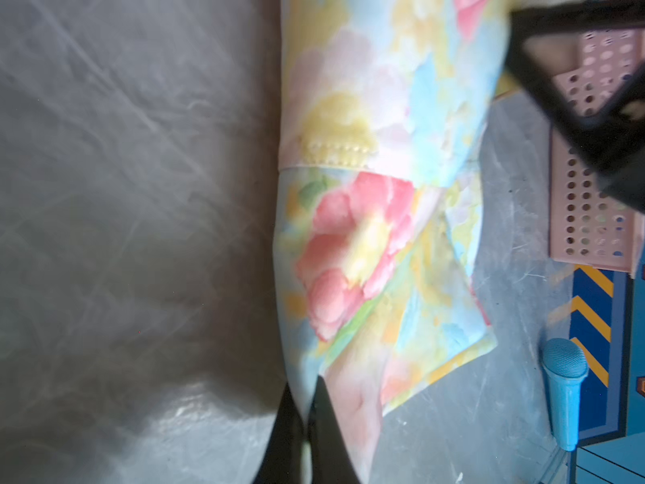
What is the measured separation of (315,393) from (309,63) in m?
0.095

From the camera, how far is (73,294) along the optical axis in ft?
0.254

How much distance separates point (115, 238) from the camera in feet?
0.272

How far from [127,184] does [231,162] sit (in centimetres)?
3.6

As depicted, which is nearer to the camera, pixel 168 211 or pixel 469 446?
pixel 168 211

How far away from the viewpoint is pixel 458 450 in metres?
0.256

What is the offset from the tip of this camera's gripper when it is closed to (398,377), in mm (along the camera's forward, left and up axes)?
(69, -50, -26)

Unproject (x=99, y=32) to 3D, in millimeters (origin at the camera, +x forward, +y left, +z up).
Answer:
(78, 68, 60)

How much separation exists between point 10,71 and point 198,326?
0.088m

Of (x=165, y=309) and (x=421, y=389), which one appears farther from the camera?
(x=421, y=389)

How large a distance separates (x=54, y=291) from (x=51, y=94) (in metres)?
0.053

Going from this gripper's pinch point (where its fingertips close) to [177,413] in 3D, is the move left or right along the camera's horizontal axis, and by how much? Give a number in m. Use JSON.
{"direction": "left", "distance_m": 0.049}

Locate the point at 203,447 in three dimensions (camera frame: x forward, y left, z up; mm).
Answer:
(106, 47, -76)

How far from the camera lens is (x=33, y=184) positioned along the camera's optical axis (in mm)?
70

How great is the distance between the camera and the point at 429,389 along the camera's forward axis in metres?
0.214

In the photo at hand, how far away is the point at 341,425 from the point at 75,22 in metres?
0.154

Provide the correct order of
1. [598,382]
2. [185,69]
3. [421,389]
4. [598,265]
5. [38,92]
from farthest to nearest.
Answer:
[598,382] → [598,265] → [421,389] → [185,69] → [38,92]

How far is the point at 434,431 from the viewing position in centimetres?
22.5

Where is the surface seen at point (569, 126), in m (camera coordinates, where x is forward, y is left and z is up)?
(0.131, -0.113, 0.050)

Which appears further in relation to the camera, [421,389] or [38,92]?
[421,389]

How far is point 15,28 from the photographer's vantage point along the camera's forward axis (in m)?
0.066

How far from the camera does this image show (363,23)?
79 mm

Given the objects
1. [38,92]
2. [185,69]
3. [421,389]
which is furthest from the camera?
[421,389]

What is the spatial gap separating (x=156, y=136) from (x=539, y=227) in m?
0.471

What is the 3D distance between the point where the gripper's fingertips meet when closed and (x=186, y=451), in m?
0.053

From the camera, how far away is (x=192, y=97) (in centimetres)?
9.5

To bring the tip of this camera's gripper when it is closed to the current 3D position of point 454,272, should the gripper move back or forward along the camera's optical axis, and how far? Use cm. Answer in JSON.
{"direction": "forward", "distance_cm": 9.6}
